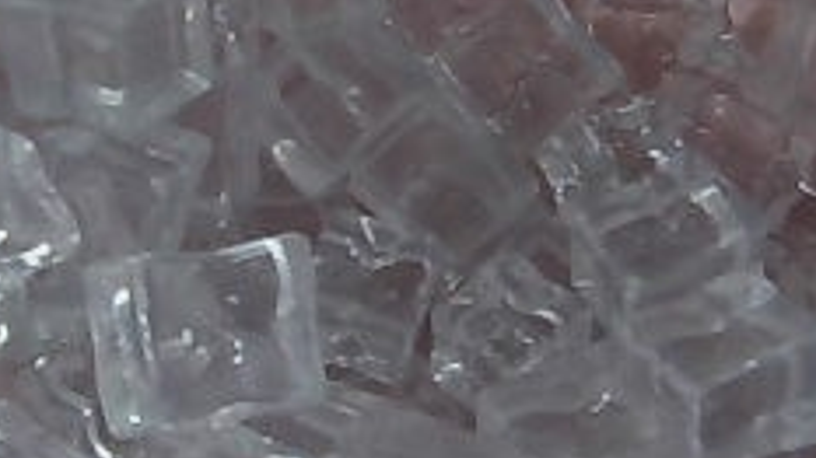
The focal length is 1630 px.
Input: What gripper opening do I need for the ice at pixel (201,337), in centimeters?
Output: 3
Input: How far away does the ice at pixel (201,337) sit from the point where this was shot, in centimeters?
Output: 21
